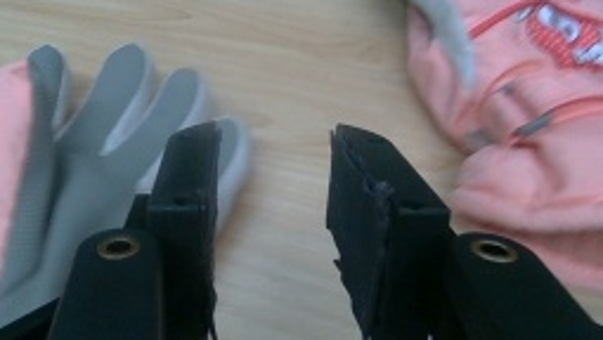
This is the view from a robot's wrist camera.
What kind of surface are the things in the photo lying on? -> A light wood-grain surface
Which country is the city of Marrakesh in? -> Morocco
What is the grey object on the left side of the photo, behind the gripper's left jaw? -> It is a glove.
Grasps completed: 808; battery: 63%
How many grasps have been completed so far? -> 808 grasps have been completed.
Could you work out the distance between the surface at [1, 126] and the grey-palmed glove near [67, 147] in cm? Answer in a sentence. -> I'd say 3.3 cm.
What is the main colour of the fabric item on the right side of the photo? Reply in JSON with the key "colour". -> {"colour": "pink"}
